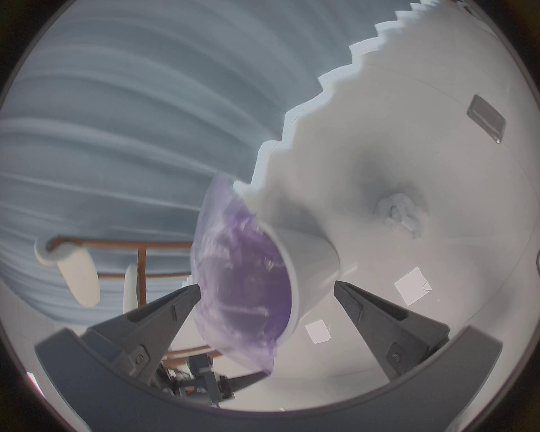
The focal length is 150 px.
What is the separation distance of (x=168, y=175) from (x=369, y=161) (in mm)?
649

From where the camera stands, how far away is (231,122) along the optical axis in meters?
0.423

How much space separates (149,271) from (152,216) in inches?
14.10

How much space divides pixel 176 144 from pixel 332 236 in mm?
516

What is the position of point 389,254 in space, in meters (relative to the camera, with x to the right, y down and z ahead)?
(0.271, 0.085, 0.262)

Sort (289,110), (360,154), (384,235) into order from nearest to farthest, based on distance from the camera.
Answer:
(384,235) → (360,154) → (289,110)

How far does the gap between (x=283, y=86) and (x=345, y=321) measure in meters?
0.717

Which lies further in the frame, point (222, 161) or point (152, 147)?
point (222, 161)

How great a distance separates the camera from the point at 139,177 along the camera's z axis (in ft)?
1.260

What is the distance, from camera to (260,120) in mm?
408

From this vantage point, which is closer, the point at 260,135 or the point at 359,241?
the point at 359,241

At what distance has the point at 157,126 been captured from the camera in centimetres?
30.3

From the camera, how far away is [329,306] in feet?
1.112

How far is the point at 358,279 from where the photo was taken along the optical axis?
0.999 feet

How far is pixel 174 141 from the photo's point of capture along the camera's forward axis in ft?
1.146

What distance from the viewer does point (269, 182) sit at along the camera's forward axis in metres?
0.562

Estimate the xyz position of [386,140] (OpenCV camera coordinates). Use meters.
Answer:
(0.299, -0.196, 0.281)

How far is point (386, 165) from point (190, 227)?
78.8 cm

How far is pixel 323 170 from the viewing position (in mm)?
405

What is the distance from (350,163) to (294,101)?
1.013 feet

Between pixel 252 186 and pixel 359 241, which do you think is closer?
pixel 359 241

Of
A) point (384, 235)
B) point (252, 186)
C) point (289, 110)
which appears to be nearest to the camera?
point (384, 235)

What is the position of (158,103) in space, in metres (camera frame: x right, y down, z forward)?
(-0.320, -0.329, 0.285)
